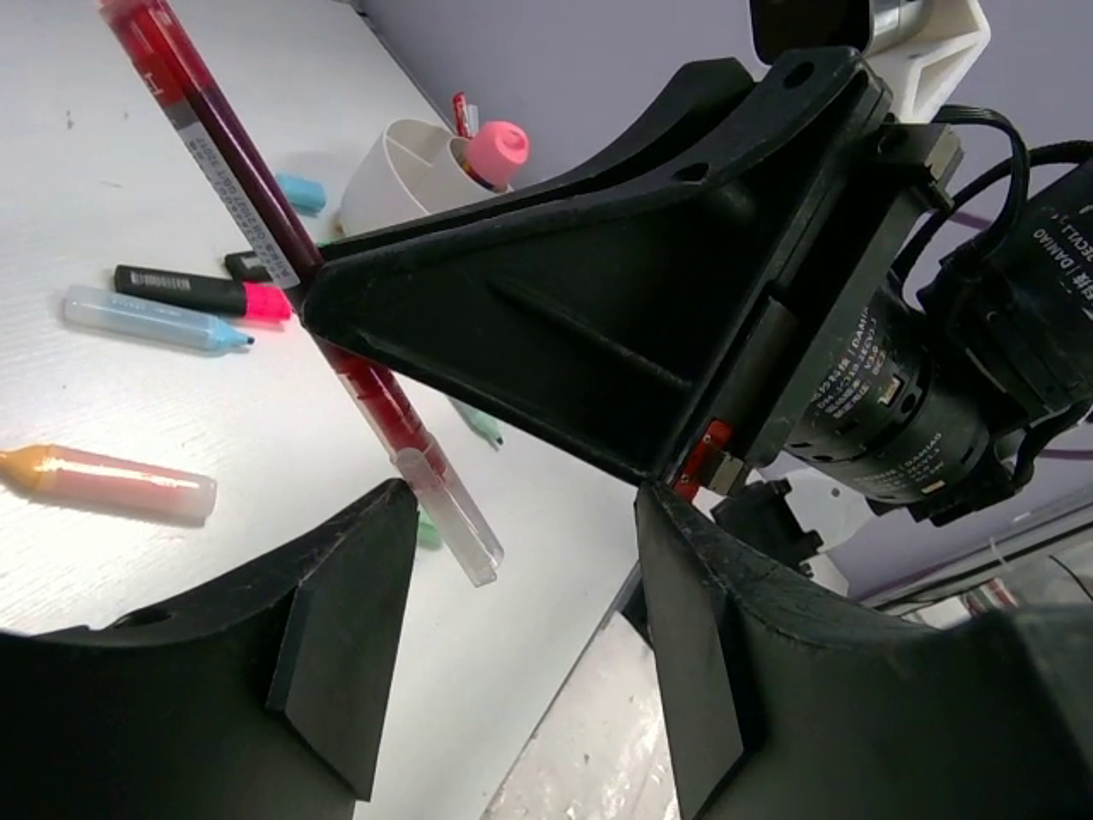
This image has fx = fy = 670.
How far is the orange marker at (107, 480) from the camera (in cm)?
33.5
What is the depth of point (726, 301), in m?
0.146
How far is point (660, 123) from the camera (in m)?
0.166
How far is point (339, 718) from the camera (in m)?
0.098
